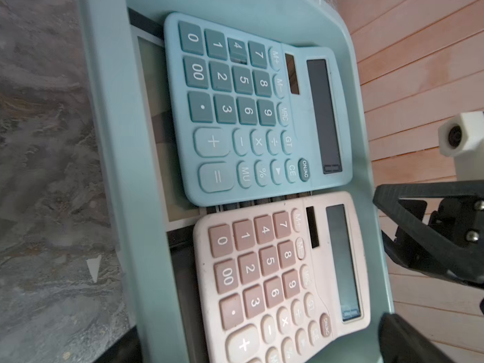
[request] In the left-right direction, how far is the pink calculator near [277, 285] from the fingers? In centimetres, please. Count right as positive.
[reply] 0.5
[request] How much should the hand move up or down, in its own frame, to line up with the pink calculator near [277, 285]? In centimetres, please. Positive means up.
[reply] -2.7
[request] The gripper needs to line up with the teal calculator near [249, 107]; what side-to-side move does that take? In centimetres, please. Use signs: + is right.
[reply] -1.3
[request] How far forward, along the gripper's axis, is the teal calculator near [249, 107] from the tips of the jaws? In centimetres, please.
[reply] 9.5
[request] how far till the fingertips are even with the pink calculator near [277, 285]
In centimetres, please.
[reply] 4.3
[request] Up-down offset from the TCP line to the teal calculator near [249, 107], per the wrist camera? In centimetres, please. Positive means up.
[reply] 6.7
